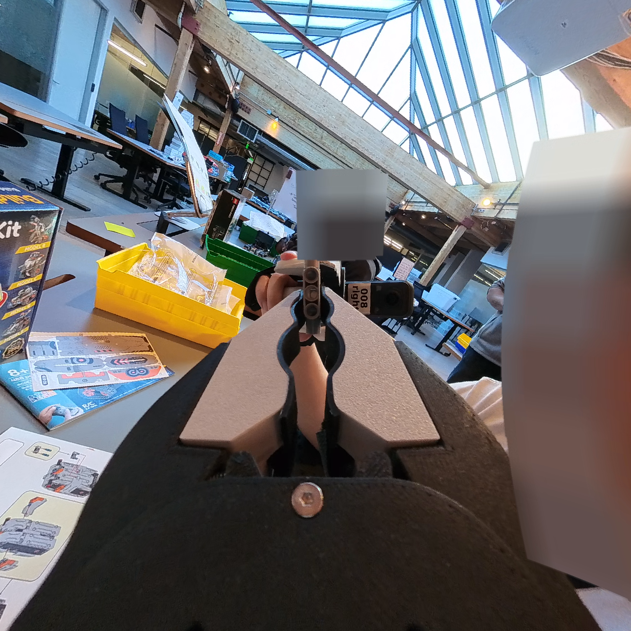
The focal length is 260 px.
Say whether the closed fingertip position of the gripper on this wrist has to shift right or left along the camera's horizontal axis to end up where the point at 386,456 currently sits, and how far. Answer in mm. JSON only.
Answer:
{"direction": "right", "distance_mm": 17}

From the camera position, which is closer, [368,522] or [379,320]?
[368,522]

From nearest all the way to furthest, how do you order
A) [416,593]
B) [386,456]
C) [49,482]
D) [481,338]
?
1. [416,593]
2. [386,456]
3. [49,482]
4. [481,338]

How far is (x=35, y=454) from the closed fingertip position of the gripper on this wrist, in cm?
37.3

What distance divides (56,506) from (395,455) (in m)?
0.375

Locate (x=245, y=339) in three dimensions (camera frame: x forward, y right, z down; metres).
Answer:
(0.097, -0.026, 0.009)

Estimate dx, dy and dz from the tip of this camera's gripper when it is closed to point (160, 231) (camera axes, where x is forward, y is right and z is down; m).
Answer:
(0.911, -0.624, -0.324)

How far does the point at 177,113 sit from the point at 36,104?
6.801 ft

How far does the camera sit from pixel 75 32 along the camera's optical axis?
4359 mm

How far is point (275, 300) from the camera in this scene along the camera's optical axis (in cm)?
25.5

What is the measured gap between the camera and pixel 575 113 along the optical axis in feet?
13.582

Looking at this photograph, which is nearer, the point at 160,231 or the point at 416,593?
the point at 416,593

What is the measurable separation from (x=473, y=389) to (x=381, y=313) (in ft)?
0.745

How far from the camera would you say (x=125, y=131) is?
3815mm

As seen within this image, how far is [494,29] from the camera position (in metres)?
1.656

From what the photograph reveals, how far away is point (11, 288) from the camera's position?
30.6cm

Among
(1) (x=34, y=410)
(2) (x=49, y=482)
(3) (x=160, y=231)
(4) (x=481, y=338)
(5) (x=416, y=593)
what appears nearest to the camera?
(5) (x=416, y=593)

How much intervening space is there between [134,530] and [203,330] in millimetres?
579

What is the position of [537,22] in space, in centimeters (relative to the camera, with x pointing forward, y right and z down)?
(149.3, 125.2, -165.5)

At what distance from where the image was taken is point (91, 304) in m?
0.536

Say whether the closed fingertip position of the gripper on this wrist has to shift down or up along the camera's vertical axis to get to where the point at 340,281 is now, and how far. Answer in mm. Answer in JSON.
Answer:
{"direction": "up", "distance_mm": 23}

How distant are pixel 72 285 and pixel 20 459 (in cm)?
40.4

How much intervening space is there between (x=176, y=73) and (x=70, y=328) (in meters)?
6.780

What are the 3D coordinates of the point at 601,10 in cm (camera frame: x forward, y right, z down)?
(130.4, 140.8, -150.2)

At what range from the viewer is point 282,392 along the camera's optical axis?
7.6 cm

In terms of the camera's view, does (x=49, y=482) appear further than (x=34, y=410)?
No

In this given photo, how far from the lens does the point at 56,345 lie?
16.33 inches
